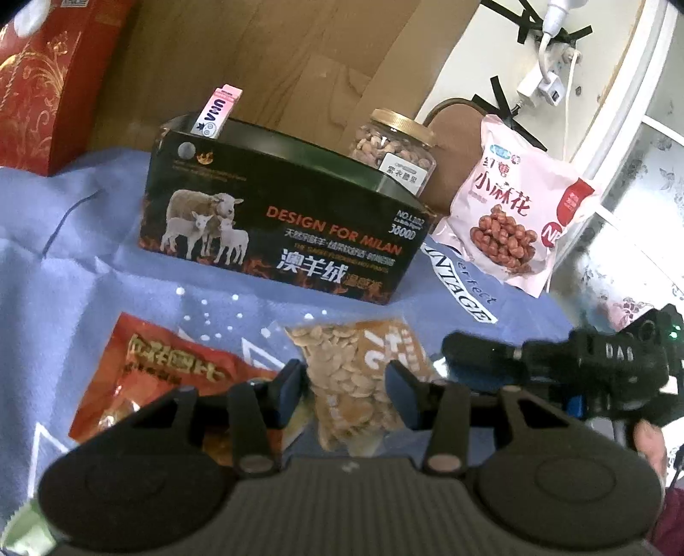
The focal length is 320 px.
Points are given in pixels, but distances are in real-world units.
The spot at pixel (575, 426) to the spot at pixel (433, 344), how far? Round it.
~18 cm
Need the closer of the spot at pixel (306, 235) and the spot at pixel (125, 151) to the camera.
the spot at pixel (306, 235)
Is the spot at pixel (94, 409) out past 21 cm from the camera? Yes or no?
no
